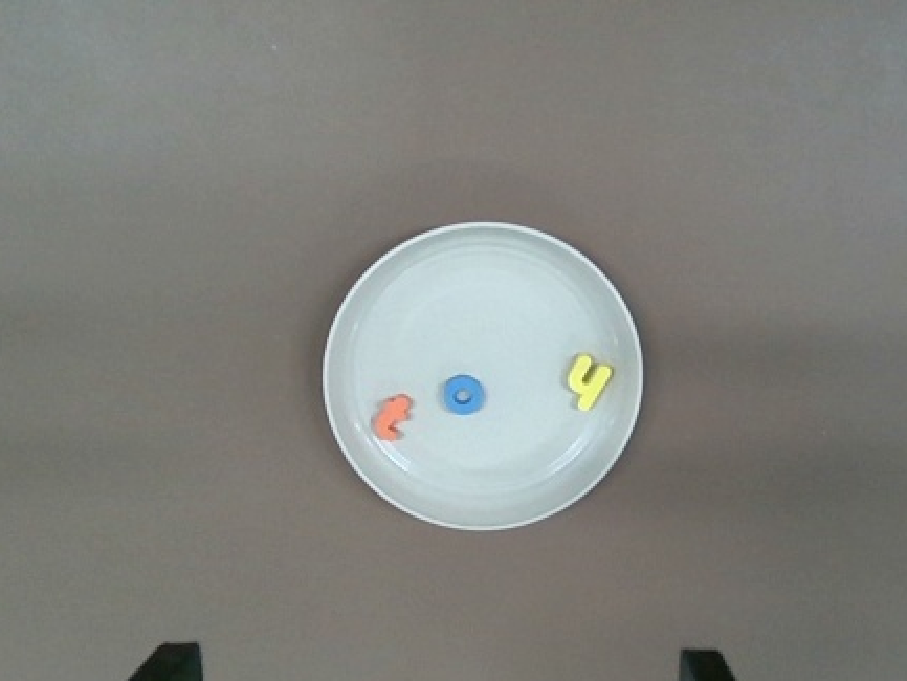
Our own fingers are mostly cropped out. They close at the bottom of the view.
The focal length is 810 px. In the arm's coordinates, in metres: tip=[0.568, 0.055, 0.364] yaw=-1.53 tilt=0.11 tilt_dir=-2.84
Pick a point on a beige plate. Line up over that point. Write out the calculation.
Beige plate: pixel (478, 286)
Where the gripper would land: (461, 339)
Gap right in the image ≈ 0.011 m
Gap up in the image ≈ 0.035 m
Image right, in the arm's axes = (cos(yaw), sin(yaw)) = (cos(-1.53), sin(-1.53)) = (0.041, -0.999)
Image up, in the arm's axes = (-sin(yaw), cos(yaw)) = (0.999, 0.041)
Move = gap right × image right + gap up × image up = 0.011 × (0.041, -0.999) + 0.035 × (0.999, 0.041) = (0.035, -0.010) m
Goal = tip + move = (0.568, 0.055) + (0.035, -0.010) = (0.603, 0.045) m
Length of the move = √(0.035² + (-0.010)²) = 0.036 m
Lined up before moving (within 0.02 m)? 0.036 ≥ 0.02, so no
